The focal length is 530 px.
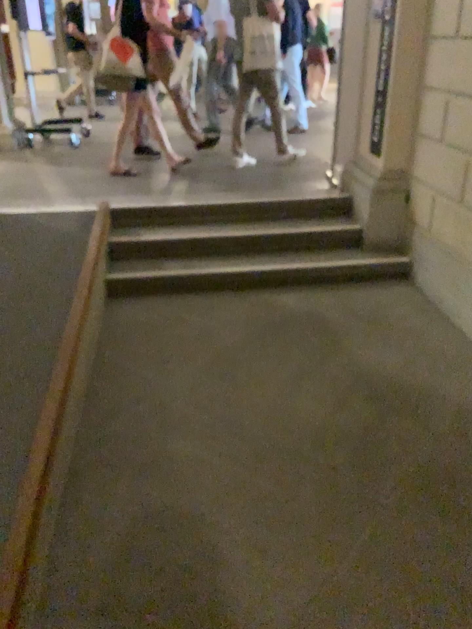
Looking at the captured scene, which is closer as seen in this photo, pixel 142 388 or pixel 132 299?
pixel 142 388

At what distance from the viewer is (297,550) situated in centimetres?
175

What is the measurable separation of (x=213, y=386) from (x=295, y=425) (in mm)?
472

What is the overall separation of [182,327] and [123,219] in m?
1.17

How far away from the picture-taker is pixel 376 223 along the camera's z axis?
3.74m

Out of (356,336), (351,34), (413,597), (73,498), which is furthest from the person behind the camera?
(351,34)

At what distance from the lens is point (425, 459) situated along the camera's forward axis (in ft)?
6.95

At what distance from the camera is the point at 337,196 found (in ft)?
13.6

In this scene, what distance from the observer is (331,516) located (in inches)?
73.8

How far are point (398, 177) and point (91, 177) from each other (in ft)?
8.53

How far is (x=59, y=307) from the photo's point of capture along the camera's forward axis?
2.70 m

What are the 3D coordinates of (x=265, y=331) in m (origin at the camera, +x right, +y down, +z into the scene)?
(0.18, 0.14, 3.06)

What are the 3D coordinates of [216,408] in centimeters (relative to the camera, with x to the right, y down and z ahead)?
(-9, 46, 243)

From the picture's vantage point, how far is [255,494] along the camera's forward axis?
197cm

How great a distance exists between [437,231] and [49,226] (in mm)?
2520

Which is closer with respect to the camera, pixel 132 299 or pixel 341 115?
pixel 132 299

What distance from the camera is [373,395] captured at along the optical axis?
2.50 meters

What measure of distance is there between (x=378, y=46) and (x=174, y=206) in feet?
5.93

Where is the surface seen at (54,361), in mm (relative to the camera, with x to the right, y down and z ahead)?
(-762, 226, 2248)

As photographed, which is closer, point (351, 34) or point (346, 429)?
point (346, 429)

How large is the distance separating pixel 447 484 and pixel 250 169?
3.53 metres

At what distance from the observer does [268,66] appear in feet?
15.0

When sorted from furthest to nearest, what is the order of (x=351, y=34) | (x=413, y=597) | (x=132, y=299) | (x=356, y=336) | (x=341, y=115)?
1. (x=341, y=115)
2. (x=351, y=34)
3. (x=132, y=299)
4. (x=356, y=336)
5. (x=413, y=597)
